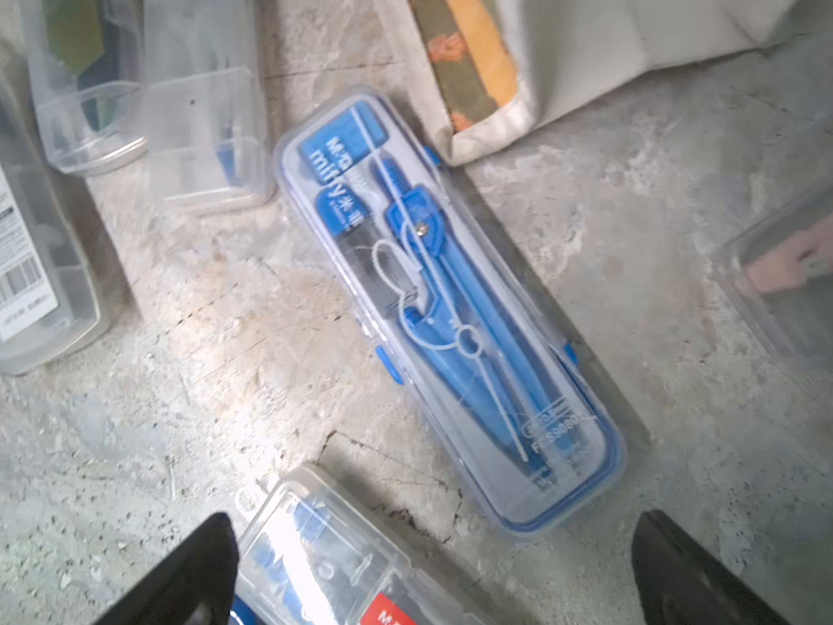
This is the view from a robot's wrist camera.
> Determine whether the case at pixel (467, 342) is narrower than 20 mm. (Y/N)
N
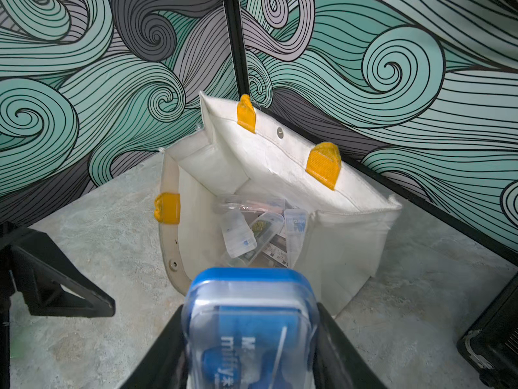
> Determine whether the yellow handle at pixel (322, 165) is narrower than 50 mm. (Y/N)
Y
